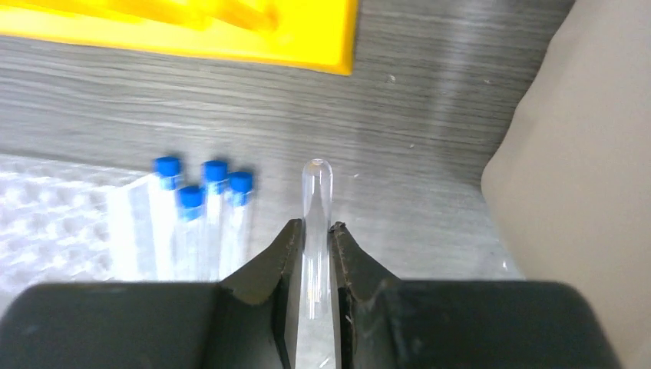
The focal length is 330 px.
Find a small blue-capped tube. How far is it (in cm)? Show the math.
Position in the image: (236, 224)
Edges: (223, 224), (250, 227)
Size in pixels = sqrt((250 - 223)^2 + (227 - 224)^2) = 27 px
Actual size: about 1.6 cm
Depth = focal length * actual size / size in pixels = 330 * 1.6 / 27 = 19.6 cm
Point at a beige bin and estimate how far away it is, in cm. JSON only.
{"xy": [566, 181], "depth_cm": 10.1}
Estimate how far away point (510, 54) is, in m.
0.153
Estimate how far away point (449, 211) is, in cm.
18.1
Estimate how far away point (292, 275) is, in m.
0.091
